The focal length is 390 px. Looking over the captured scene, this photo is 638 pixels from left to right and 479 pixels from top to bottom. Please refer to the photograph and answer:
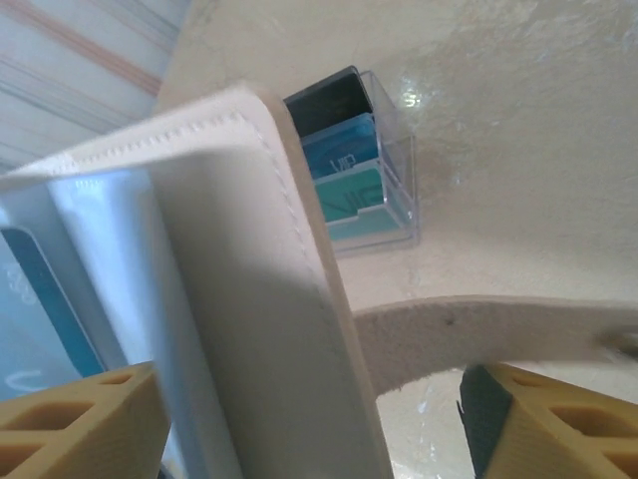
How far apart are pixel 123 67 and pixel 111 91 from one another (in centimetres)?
4.8

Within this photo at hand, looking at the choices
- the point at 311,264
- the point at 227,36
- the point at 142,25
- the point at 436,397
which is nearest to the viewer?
the point at 311,264

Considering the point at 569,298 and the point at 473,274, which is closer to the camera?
the point at 569,298

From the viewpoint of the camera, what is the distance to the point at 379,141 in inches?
10.77

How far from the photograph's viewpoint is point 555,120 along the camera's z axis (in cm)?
25.4

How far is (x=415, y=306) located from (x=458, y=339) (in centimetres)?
1.4

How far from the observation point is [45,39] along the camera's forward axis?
59.7cm

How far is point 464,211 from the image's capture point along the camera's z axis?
278mm

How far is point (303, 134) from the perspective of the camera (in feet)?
1.066

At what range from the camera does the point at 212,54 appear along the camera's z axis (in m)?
0.582

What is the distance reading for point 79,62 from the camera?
0.634 m

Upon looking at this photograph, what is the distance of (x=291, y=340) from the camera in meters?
0.085

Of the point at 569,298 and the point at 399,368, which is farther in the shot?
the point at 569,298

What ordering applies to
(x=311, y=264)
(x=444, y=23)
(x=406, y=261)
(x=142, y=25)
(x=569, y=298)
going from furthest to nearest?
(x=142, y=25) > (x=444, y=23) > (x=406, y=261) > (x=569, y=298) > (x=311, y=264)

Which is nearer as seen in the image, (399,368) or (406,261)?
(399,368)

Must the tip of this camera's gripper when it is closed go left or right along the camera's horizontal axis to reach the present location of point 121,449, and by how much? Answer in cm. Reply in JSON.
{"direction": "left", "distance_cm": 3.6}

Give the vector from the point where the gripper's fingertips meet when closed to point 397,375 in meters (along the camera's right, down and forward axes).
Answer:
(0.019, 0.000, 0.003)

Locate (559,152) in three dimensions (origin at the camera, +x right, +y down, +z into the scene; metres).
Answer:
(0.154, -0.054, 0.247)

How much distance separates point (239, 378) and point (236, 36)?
22.31 inches

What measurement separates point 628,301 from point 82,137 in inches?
29.39

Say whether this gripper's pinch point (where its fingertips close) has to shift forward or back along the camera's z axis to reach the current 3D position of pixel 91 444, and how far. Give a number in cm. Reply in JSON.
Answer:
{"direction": "back", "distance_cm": 3.2}

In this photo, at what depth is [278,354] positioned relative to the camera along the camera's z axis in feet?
0.286

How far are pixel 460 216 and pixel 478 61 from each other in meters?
0.124

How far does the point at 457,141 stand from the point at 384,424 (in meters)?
0.213

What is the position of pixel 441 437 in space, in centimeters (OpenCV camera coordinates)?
(8.0, 12.8, 25.0)

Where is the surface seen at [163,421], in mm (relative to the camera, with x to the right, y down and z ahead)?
(-35, 42, 89)

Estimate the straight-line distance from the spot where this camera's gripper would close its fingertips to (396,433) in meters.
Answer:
0.209
